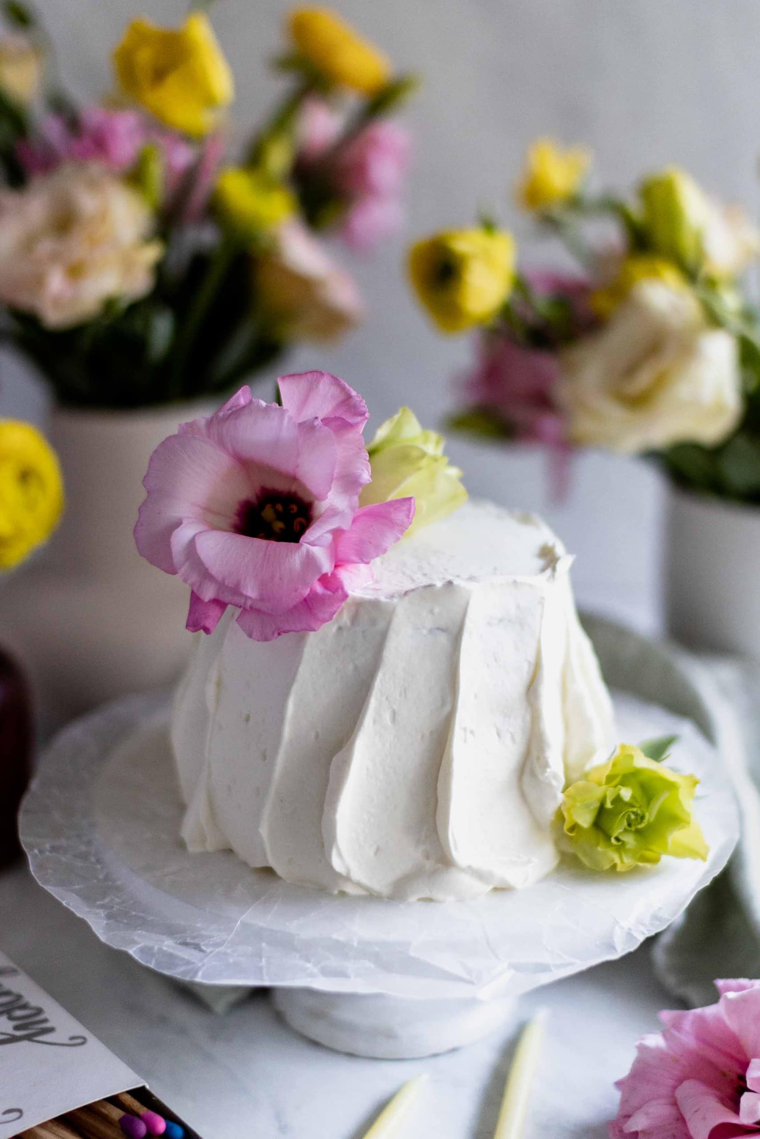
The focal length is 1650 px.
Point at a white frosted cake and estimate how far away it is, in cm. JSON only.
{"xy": [401, 721], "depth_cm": 54.6}
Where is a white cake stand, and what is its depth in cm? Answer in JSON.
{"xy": [341, 935], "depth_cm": 52.8}
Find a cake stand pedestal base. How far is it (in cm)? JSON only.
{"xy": [388, 1021], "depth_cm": 57.0}
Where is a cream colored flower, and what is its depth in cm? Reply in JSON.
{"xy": [652, 376], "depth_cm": 72.1}
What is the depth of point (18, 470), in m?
0.646
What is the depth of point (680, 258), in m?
0.752
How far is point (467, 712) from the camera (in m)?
0.550
